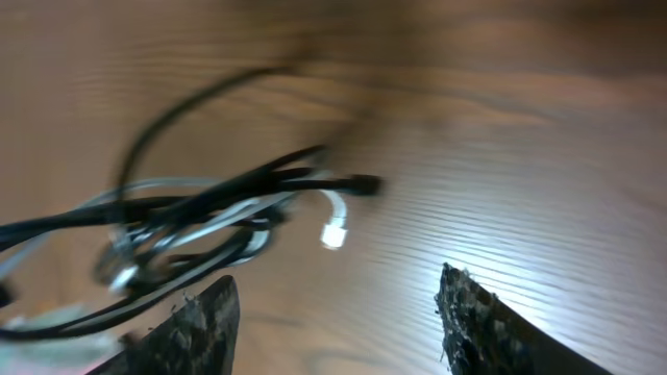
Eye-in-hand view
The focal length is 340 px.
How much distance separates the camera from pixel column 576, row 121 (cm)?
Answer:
Roughly 15.1 cm.
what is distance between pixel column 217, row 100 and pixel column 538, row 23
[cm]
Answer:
Roughly 24.4 cm.
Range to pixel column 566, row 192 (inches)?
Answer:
Roughly 6.3 in.
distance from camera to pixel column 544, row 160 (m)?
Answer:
Roughly 0.162 m.
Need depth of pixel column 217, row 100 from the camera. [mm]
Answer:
Roughly 299 mm.
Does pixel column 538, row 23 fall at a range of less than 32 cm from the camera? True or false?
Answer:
True.
